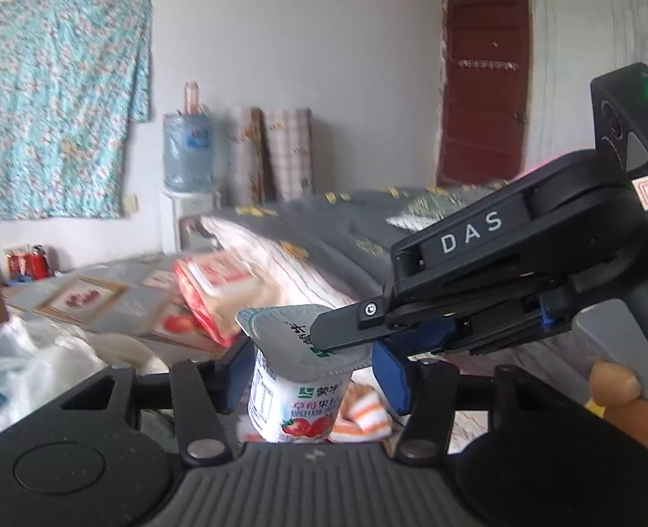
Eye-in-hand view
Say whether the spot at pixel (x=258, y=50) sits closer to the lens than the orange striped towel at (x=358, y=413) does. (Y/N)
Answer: N
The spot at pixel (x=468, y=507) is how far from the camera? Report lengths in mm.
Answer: Roughly 45 mm.
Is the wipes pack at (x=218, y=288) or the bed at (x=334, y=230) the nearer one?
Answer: Closer: the wipes pack
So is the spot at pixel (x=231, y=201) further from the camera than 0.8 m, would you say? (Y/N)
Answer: Y
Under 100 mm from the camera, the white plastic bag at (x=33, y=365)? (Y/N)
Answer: N
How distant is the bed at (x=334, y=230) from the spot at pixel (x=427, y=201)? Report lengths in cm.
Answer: Around 21.6 cm, point to point.
